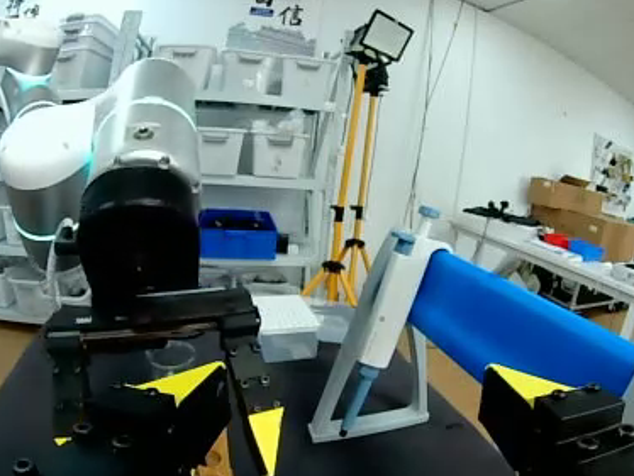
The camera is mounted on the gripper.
distance from camera to the surface at (144, 146) (millimeters)? Number only.

227

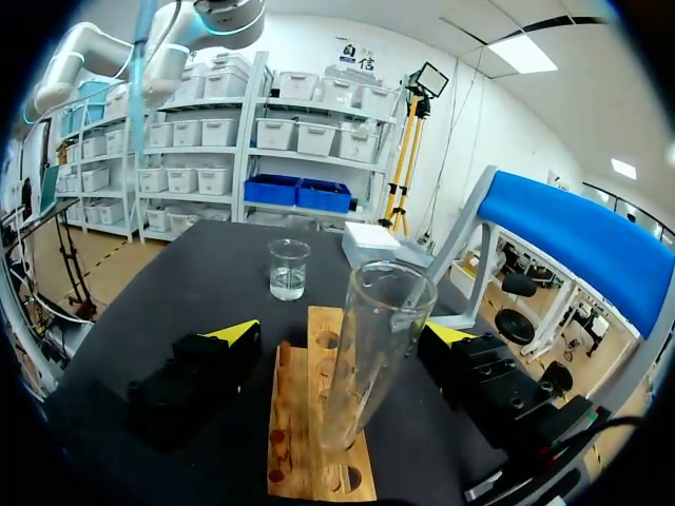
distance from camera to the surface at (294, 193) (millimeters)? Number only.

1639

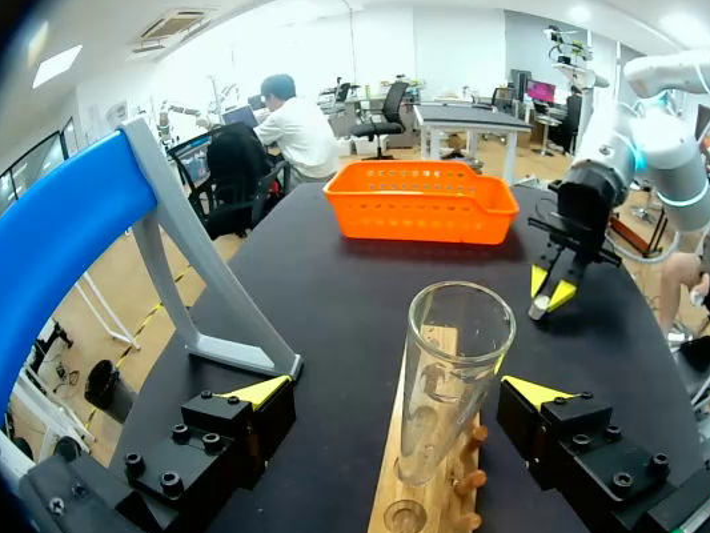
distance from camera to the surface at (227, 231) (millimeters)? Number only.

1306

